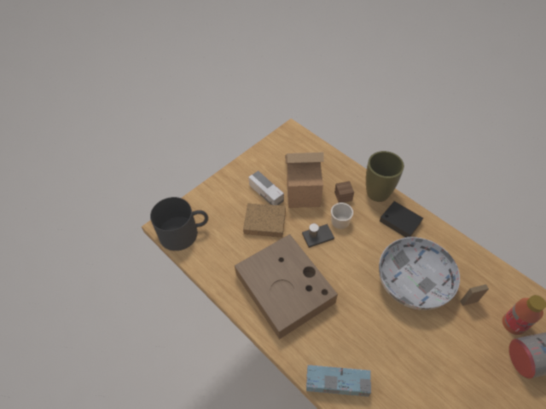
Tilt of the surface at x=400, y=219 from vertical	90 degrees
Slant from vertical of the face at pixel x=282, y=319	90 degrees
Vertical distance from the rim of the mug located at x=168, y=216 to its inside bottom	8.0 cm
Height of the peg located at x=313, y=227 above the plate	3.0 cm
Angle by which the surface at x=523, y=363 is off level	90 degrees
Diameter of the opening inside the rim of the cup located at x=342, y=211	4.8 cm
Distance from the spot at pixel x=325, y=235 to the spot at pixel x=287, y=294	19.2 cm
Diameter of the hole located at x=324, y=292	1.5 cm
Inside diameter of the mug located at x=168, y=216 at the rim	9.1 cm
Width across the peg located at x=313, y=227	2.1 cm
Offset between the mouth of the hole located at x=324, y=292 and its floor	1.6 cm
